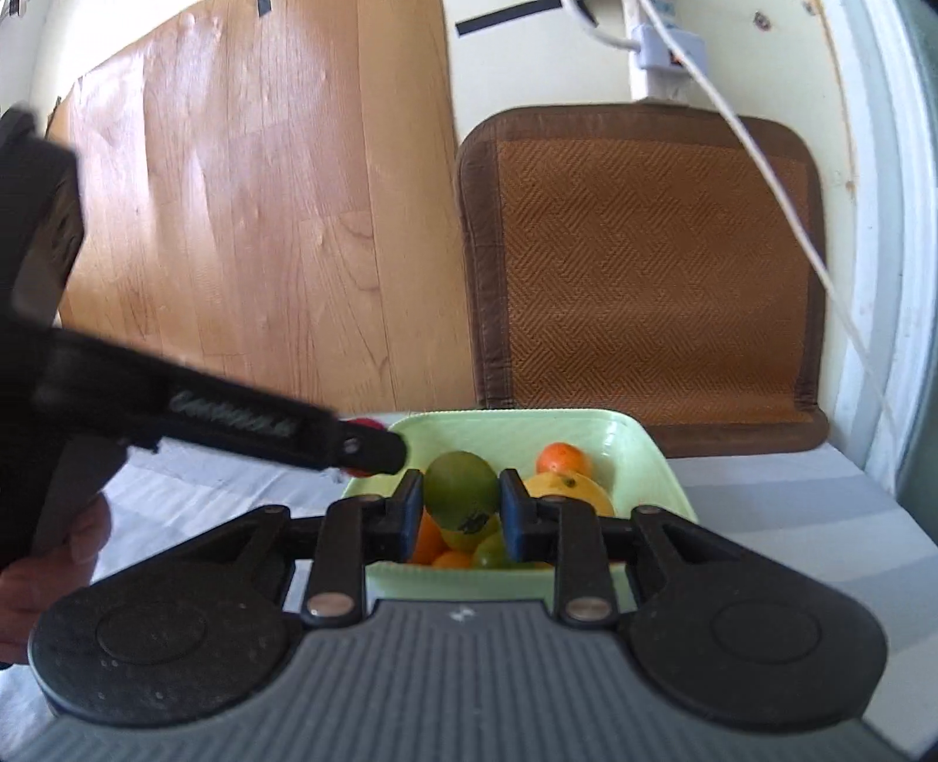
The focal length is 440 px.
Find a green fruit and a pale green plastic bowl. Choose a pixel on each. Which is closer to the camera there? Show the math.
Green fruit: pixel (461, 485), depth ≈ 13.8 cm
Pale green plastic bowl: pixel (630, 466), depth ≈ 26.3 cm
Comparison: 13.8 < 26.3
Closer to the camera: green fruit
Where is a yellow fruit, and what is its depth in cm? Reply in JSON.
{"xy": [564, 482], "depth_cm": 19.6}
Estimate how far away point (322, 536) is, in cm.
7.6
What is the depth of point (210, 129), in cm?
40.8
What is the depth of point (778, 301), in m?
0.349
